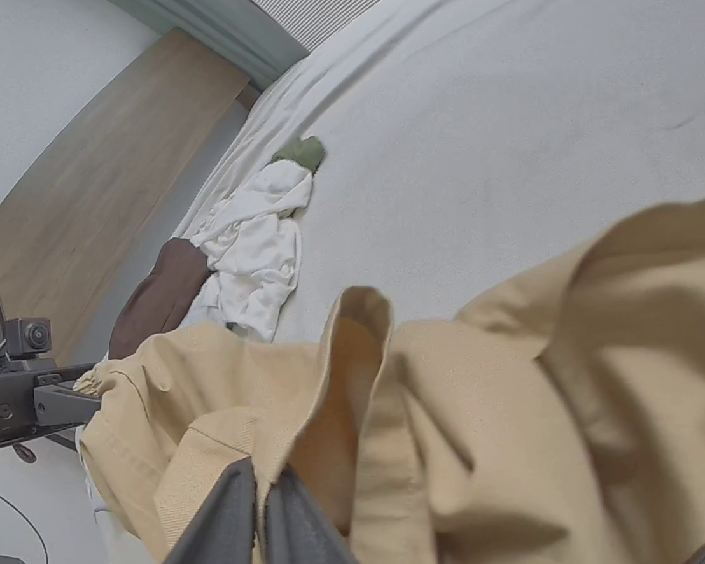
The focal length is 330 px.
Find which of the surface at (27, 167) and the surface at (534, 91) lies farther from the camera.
The surface at (27, 167) is further.
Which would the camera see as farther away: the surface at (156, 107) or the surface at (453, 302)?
The surface at (156, 107) is more distant.
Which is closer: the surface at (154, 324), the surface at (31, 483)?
Closer: the surface at (154, 324)
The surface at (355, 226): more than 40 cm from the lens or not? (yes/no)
No
